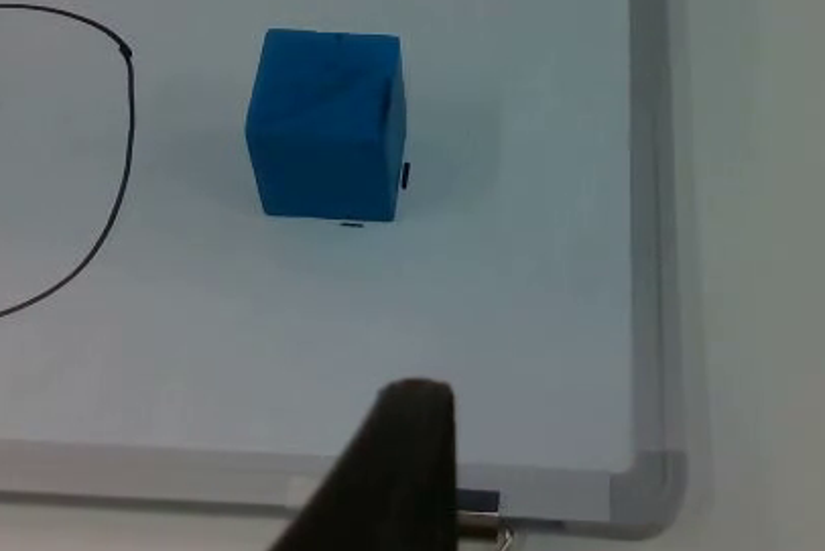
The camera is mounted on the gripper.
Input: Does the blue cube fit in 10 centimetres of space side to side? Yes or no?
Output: Yes.
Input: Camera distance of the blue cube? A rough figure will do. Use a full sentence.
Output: The distance between the camera and the blue cube comes out to 43 centimetres.
